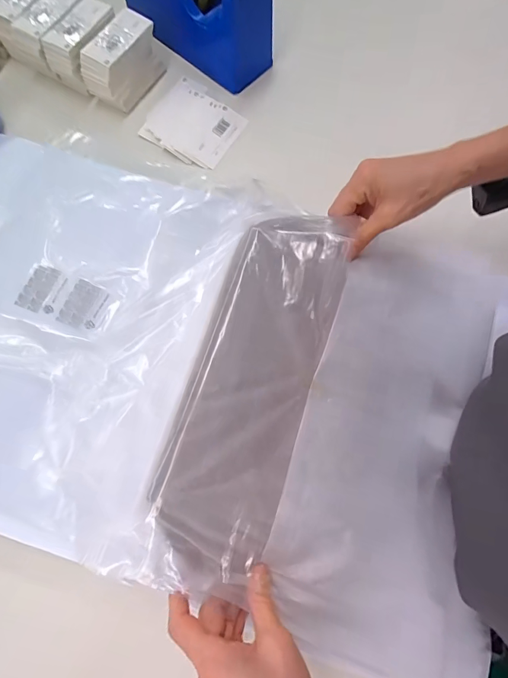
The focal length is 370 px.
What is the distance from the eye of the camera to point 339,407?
303 millimetres

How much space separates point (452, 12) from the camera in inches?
21.61

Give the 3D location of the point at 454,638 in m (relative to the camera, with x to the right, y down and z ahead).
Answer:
(0.154, 0.230, 0.280)

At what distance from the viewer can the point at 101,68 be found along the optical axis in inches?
16.83

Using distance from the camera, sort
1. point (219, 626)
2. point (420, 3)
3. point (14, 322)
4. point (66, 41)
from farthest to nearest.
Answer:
point (420, 3) → point (66, 41) → point (14, 322) → point (219, 626)

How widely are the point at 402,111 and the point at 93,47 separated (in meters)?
0.544

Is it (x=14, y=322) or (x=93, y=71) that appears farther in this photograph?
(x=93, y=71)

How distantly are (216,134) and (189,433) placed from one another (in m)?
0.369

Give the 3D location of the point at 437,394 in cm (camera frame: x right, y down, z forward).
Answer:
(16.3, 4.9, 32.8)

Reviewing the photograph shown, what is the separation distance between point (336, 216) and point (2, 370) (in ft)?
1.131

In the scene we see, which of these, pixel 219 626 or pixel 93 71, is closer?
pixel 219 626

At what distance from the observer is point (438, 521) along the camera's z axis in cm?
30.3

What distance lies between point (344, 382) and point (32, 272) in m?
0.332

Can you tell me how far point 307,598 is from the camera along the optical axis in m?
0.280

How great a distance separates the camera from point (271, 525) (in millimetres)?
276

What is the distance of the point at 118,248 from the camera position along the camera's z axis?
1.313 feet

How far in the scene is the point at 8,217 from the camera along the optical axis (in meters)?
0.407

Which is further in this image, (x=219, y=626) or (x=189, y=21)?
(x=189, y=21)

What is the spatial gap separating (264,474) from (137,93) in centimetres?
45.8

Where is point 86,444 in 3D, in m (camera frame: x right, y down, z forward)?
(-0.147, 0.093, 0.328)

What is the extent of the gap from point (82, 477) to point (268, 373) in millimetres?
182

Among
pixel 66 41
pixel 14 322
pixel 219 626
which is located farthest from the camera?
pixel 66 41

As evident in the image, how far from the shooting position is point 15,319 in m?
0.364
